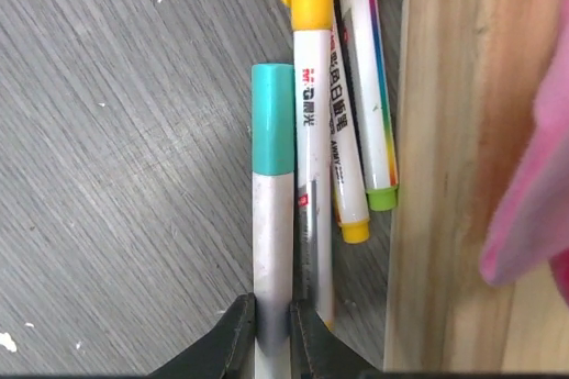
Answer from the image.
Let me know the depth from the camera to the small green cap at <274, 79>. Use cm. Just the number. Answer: 11.8
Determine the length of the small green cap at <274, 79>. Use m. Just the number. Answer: 0.030
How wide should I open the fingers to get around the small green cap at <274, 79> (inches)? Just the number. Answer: 0.5
